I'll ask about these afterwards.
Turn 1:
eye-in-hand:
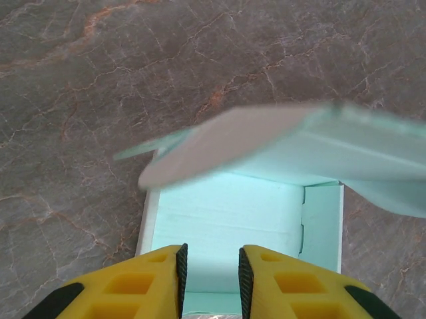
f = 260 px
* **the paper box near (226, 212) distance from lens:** 0.22 metres
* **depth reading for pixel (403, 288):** 0.28 metres
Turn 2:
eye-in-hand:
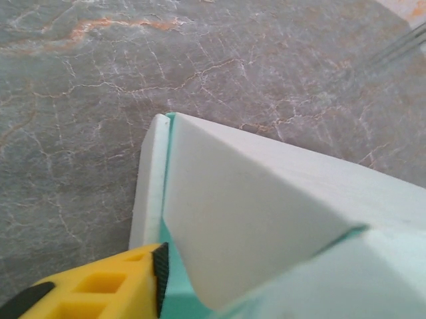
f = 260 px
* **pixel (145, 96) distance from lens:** 0.17 metres
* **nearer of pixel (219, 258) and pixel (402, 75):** pixel (219, 258)
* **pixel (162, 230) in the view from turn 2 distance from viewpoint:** 0.12 metres
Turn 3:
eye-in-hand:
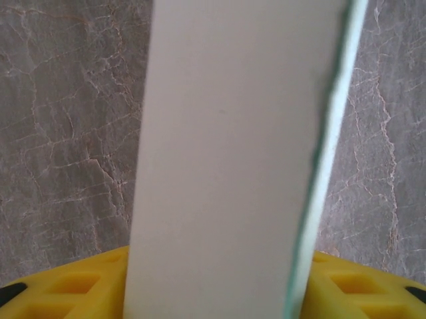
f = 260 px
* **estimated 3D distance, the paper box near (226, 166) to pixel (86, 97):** 0.12 metres
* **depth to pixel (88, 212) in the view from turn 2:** 0.13 metres
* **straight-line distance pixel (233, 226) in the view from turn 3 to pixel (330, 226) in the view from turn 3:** 0.13 metres
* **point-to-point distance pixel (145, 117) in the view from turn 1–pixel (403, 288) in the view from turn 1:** 0.32 metres
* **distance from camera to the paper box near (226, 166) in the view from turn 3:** 0.06 metres
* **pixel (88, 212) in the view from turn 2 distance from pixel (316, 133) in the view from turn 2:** 0.21 metres
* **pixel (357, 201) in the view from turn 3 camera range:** 0.17 metres
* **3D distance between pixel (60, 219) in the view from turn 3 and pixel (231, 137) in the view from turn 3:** 0.15 metres
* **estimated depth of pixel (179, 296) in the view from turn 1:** 0.09 metres
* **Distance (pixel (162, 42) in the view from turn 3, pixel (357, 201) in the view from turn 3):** 0.16 metres
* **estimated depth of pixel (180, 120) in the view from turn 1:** 0.22 metres
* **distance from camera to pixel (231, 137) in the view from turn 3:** 0.06 metres
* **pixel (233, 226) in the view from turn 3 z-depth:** 0.06 metres
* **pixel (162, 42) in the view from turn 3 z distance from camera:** 0.06 metres
